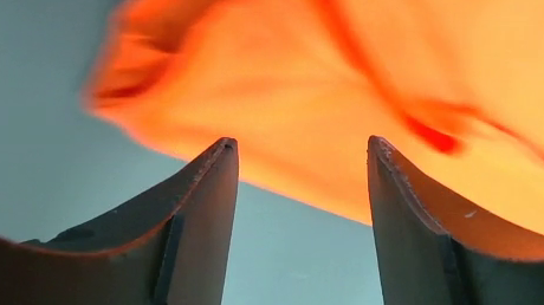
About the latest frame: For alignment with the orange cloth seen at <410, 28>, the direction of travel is right.
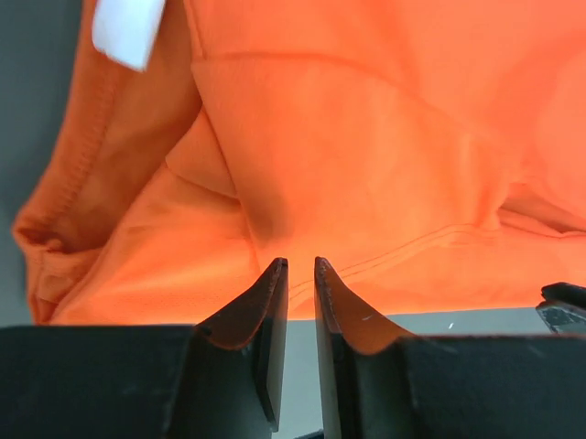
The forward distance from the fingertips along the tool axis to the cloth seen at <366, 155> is 4cm.
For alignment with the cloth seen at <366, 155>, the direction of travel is right.
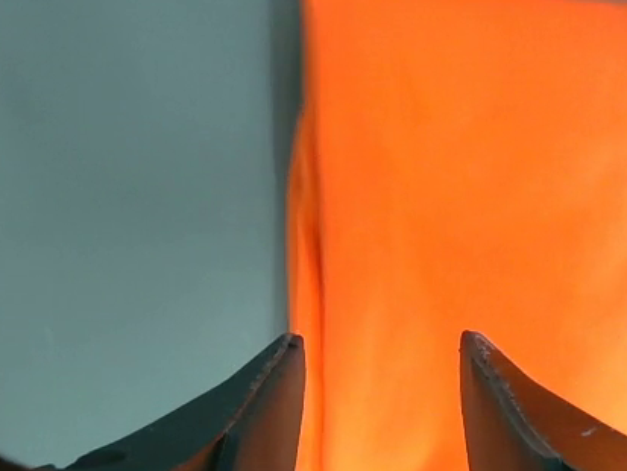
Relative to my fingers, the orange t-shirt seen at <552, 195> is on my right.
